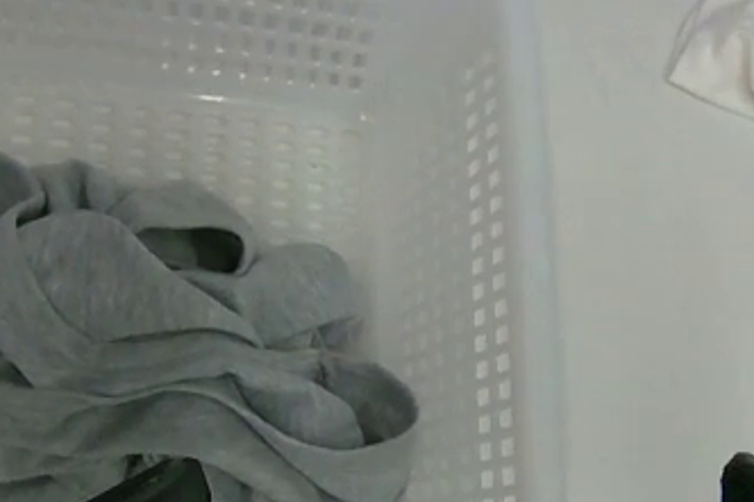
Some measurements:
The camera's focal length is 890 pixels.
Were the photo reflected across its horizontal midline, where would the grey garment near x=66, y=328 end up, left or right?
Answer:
left
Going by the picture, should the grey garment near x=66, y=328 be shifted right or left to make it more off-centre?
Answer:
left
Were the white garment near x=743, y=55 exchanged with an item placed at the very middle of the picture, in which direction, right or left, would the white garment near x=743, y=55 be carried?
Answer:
left
